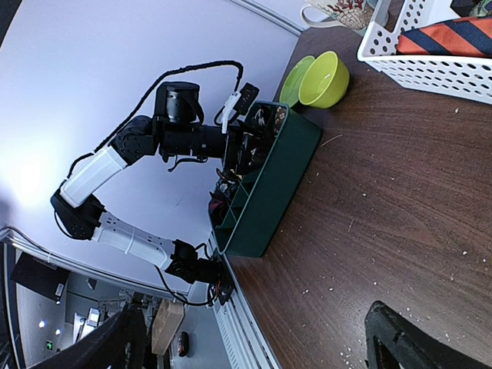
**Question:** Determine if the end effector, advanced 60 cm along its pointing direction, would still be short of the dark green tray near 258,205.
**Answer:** no

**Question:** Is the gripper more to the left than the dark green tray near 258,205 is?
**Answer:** yes

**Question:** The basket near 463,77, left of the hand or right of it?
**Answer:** For the basket near 463,77, it's right.

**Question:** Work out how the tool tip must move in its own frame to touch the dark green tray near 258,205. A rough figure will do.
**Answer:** It's 1 cm right, 13 cm down and 33 cm forward in the gripper's frame.

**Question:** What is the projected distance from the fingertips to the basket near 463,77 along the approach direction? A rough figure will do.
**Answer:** About 13 cm, forward only.

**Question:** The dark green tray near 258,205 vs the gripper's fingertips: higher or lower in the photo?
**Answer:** In the photo, the dark green tray near 258,205 appears higher than the gripper's fingertips.

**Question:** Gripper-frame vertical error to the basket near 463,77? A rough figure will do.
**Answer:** For the arm to point straight at the basket near 463,77, its up/down shift in gripper coordinates is 11 cm up.

